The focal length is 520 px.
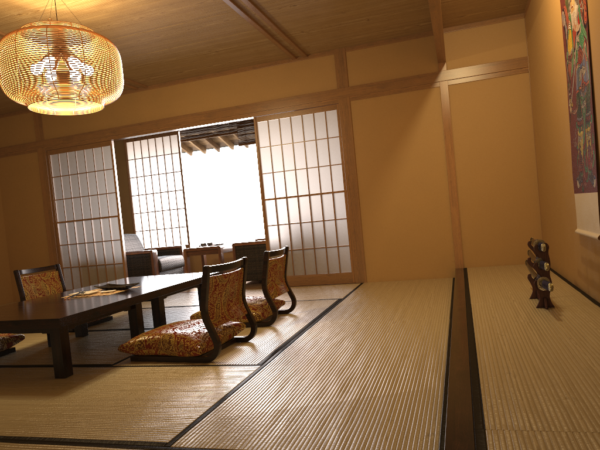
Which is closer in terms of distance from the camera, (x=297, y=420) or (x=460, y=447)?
(x=460, y=447)

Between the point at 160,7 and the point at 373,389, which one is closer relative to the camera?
the point at 373,389

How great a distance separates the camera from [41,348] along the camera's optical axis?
3.76 metres

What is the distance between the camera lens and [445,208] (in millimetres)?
5289

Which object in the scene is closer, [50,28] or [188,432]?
[188,432]

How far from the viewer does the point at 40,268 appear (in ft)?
15.7

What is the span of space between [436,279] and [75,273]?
25.0ft

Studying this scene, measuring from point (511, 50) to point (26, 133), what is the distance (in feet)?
19.3

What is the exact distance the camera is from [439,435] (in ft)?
5.66

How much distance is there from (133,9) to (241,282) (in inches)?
93.7

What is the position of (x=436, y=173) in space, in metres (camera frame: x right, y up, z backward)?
(1.39, 0.63, -5.29)

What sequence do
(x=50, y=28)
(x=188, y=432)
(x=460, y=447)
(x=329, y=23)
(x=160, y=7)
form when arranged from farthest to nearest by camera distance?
1. (x=329, y=23)
2. (x=160, y=7)
3. (x=50, y=28)
4. (x=188, y=432)
5. (x=460, y=447)

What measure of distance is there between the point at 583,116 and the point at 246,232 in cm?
1176

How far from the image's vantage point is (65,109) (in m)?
3.92

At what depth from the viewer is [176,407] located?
2.24 m

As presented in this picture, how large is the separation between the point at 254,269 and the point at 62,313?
3513 mm

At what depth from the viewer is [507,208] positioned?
512 centimetres

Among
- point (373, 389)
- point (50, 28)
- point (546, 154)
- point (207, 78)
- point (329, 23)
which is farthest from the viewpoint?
point (207, 78)

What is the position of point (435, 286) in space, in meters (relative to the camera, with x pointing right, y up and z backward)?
(1.26, -0.48, -4.83)

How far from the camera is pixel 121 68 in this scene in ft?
12.1

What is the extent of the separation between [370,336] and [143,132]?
4.29m

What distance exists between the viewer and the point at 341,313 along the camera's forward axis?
13.0ft

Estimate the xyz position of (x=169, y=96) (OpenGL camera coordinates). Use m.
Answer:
(-1.54, 1.63, -6.13)
